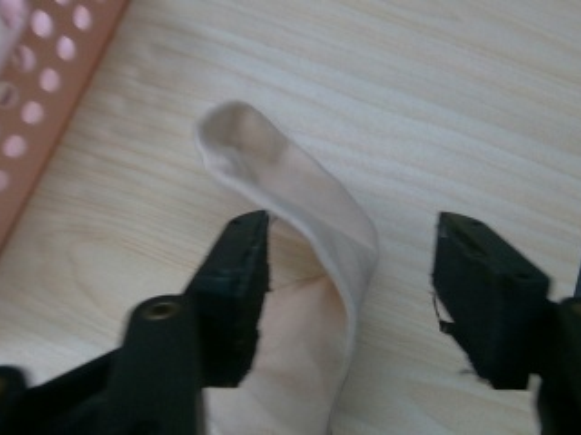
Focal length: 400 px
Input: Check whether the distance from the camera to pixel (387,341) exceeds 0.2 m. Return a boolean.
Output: False
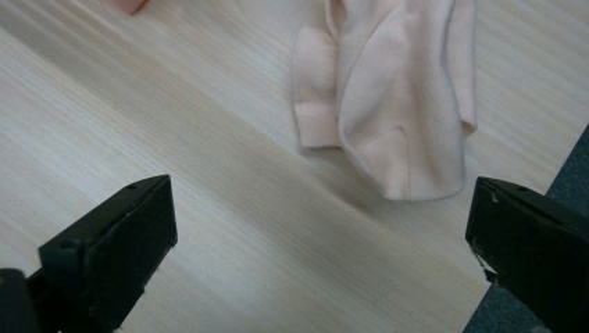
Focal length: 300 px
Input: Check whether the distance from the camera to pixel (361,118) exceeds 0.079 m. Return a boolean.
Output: True
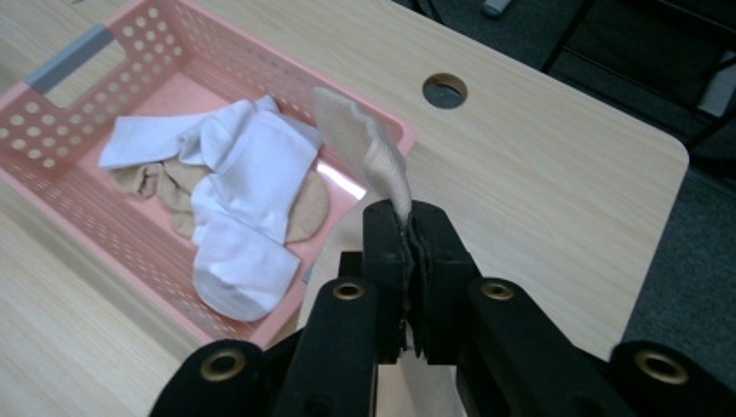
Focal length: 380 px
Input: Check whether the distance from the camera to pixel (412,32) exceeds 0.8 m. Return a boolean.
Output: False
